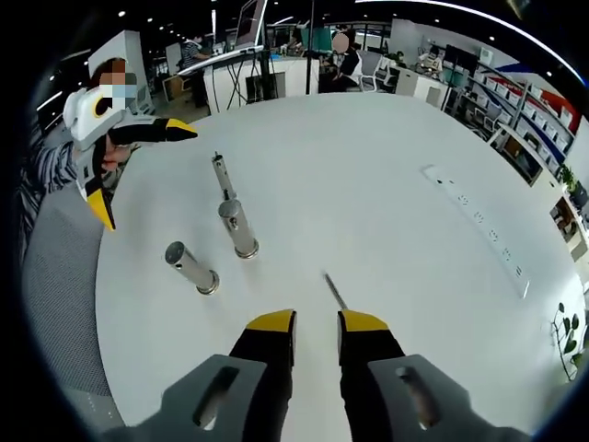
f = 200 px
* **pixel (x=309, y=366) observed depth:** 13.2 centimetres
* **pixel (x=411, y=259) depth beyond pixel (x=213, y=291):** 2.6 centimetres
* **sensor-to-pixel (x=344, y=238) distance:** 20.9 centimetres
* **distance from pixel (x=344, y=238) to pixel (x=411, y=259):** 8.1 centimetres
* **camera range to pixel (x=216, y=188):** 25.4 centimetres
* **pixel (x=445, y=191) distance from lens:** 26.6 centimetres
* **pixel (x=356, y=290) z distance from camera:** 17.4 centimetres
